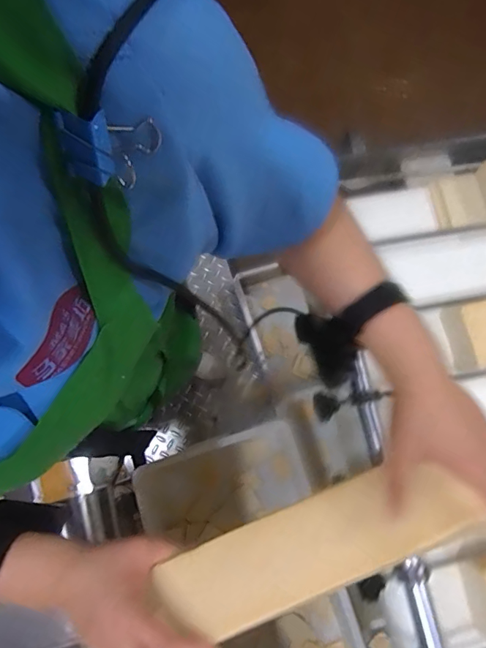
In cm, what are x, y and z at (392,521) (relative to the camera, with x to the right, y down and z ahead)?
(12.9, 17.0, 38.3)

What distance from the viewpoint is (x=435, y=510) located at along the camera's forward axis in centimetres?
37.4

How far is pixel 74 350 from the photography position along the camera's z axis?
22.6 centimetres

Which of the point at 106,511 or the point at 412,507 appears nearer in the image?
the point at 412,507

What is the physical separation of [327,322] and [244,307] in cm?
103.0

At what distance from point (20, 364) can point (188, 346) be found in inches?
16.90

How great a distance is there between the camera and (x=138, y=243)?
0.749 ft

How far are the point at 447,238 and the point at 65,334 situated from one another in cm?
55.2

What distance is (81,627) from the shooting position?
374mm

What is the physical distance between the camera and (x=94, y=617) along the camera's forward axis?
369mm

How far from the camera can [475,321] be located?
56.2 centimetres

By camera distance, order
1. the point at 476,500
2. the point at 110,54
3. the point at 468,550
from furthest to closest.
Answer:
the point at 468,550 > the point at 476,500 > the point at 110,54

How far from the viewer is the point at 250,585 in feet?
1.310

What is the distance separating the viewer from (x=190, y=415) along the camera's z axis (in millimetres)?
1367

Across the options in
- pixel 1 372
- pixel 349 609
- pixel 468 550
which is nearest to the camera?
pixel 1 372

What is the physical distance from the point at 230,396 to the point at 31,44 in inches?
50.07

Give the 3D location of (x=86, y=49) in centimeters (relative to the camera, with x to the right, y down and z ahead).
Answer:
(-5.2, -9.1, 14.8)

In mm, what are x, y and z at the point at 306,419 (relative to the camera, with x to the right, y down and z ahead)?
(187, 282, 1318)

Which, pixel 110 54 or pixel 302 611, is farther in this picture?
pixel 302 611

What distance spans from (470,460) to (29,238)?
36.4 centimetres

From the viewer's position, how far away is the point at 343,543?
395 mm

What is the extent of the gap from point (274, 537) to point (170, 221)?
1.077ft

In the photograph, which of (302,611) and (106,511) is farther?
(302,611)
